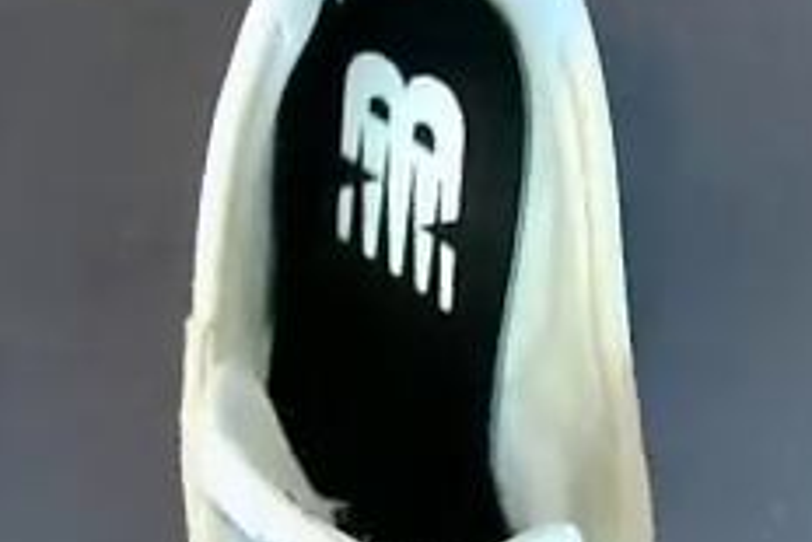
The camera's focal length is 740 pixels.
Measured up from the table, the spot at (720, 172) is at 0.0 centimetres.
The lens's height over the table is 21.4 centimetres.
